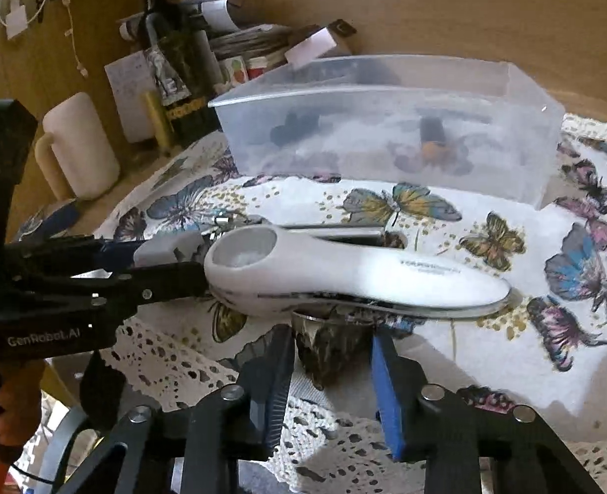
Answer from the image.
The direct distance between the spot at (x=302, y=328) and the cream mug at pixel (x=77, y=150) works out to 0.409 m.
Checking the cream mug at pixel (x=77, y=150) against the small dark round cap at pixel (x=332, y=342), the farther from the camera turns out to be the cream mug.
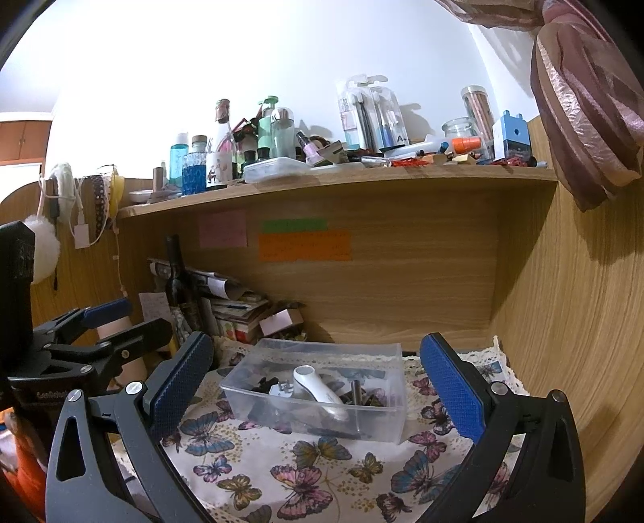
The direct distance between the butterfly-print cloth at pixel (x=306, y=479) and the metal rod at pixel (x=355, y=390) works out to 0.166 m.
Checking the spot at (x=240, y=128) against the spot at (x=395, y=321), the farther from the camera turns out to be the spot at (x=395, y=321).
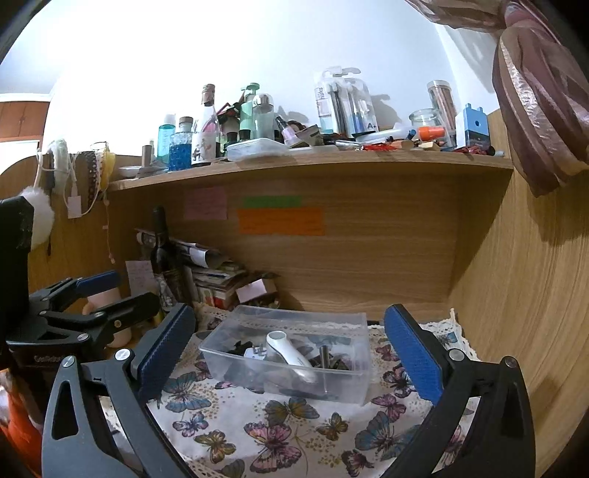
The direct distance between the short dark metal cylinder at pixel (x=324, y=355) and the spot at (x=334, y=375) works out to 0.096 m.
Checking the short dark metal cylinder at pixel (x=324, y=355) against the spot at (x=334, y=375), the farther from the camera turns out to be the short dark metal cylinder at pixel (x=324, y=355).
